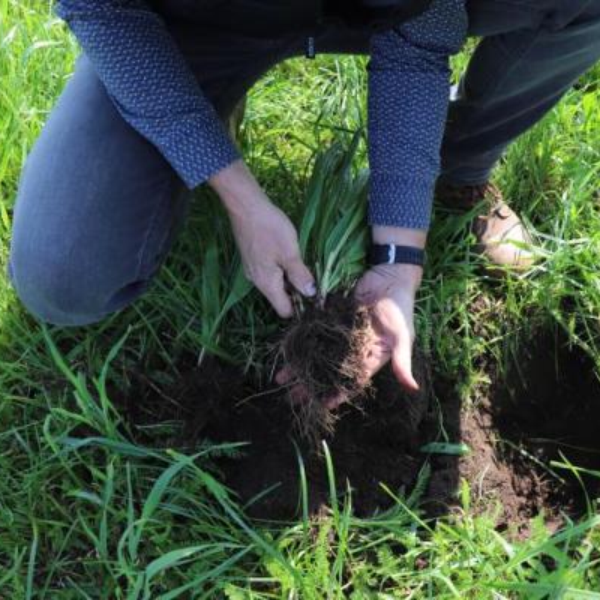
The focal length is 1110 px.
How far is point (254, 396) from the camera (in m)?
1.330
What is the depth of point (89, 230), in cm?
126.5
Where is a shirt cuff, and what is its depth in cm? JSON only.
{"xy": [198, 147], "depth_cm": 120.4}
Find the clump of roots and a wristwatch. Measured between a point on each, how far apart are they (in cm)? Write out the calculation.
Clump of roots: pixel (324, 363), depth ≈ 123.8 cm
Wristwatch: pixel (395, 255), depth ≈ 127.6 cm
Gap in the image plane ≈ 14.7 cm
Depth gap = 127.6 - 123.8 = 3.8 cm
Distance = √(gap in the image plane² + depth gap²) = √(14.7² + 3.8²) = 15.2 cm
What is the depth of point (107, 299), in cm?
131.1
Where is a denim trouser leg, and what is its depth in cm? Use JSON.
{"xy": [110, 188], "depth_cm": 126.6}
